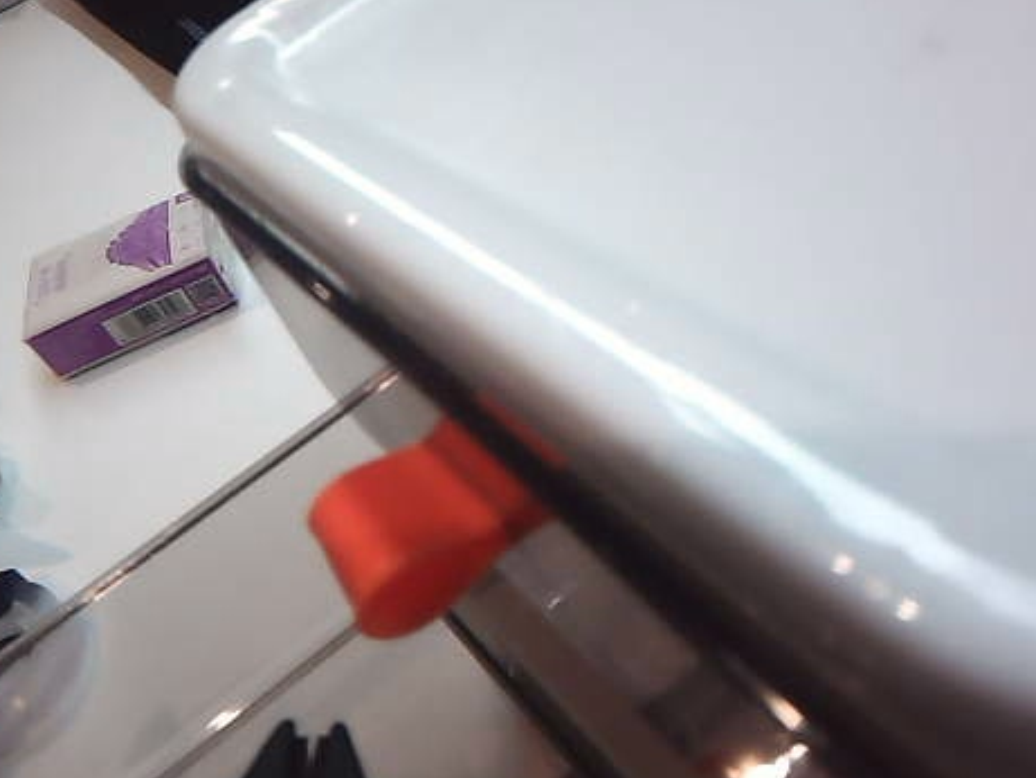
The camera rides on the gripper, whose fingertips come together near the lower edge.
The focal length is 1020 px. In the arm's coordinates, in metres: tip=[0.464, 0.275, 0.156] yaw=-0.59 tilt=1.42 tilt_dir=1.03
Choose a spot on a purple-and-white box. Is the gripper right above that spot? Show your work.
Purple-and-white box: at (131, 288)
Spot straight below the gripper: below the image
Gap right in the image ≈ -0.132 m
Gap up in the image ≈ 0.246 m
Image right, in the arm's axes = (cos(yaw), sin(yaw)) = (cos(-0.59), sin(-0.59)) = (0.831, -0.556)
Image up, in the arm's axes = (-sin(yaw), cos(yaw)) = (0.556, 0.831)
Move = gap right × image right + gap up × image up = -0.132 × (0.831, -0.556) + 0.246 × (0.556, 0.831) = (0.027, 0.278) m
Target = tip + move = (0.464, 0.275) + (0.027, 0.278) = (0.491, 0.553) m
Distance to move = √(0.027² + 0.278²) = 0.279 m
Lined up (within 0.02 m)? 0.279 ≥ 0.02, so no
